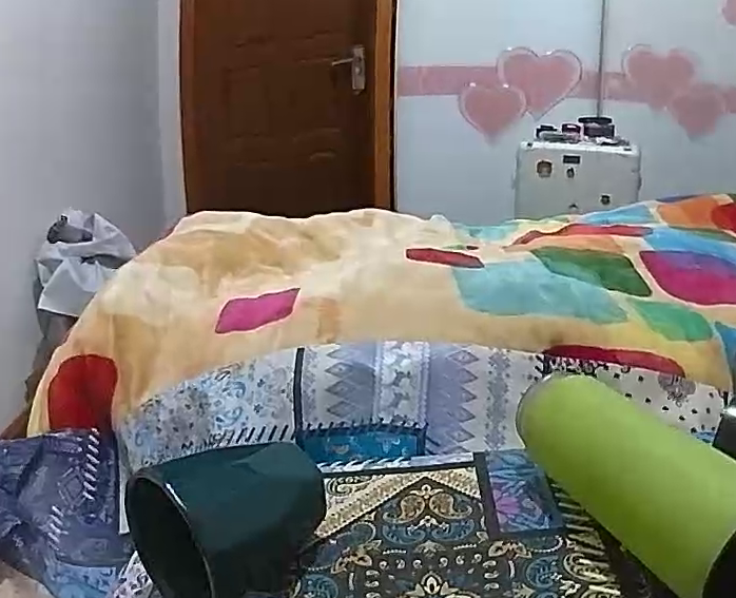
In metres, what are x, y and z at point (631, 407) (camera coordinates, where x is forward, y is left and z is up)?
(0.305, -0.132, -0.054)

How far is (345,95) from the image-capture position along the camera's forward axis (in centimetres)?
268.3

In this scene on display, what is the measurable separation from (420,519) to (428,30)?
2001mm

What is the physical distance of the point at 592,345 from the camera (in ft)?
1.968

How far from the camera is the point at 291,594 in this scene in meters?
0.285

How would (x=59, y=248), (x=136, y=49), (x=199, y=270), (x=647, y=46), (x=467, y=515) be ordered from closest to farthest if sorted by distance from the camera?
(x=467, y=515) < (x=199, y=270) < (x=59, y=248) < (x=647, y=46) < (x=136, y=49)

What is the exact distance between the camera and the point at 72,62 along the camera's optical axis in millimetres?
1903

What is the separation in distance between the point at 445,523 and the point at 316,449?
0.244 m

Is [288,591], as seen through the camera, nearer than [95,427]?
Yes

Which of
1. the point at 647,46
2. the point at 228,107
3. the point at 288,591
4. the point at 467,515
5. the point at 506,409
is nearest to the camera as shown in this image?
the point at 288,591

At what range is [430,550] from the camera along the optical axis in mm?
305

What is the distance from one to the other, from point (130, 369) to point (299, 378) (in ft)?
0.773

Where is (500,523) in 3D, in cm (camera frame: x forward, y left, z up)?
(31.9, -6.7, -11.7)

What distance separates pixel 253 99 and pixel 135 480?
2.661 meters

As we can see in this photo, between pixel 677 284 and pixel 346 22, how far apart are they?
7.288ft

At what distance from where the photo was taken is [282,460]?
0.308 m

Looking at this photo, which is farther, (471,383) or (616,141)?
(616,141)

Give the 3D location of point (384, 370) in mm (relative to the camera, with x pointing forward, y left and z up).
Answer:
(567, -14, -62)

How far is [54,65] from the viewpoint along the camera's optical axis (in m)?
1.785

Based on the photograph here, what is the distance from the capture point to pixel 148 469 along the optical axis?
0.267 meters

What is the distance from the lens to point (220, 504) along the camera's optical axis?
0.868 ft

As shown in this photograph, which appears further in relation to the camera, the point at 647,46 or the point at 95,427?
the point at 647,46

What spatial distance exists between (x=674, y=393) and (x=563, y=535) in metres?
0.345
